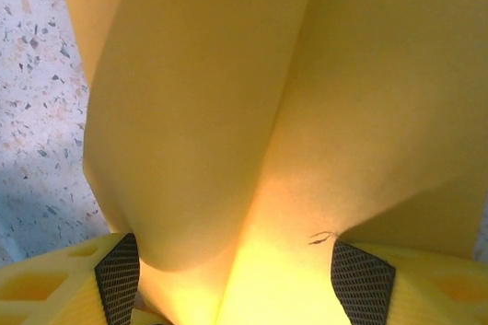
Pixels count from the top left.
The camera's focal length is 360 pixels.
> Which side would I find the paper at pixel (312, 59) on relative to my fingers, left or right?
right
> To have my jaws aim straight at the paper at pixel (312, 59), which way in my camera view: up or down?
up
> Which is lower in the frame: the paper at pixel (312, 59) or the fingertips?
the fingertips
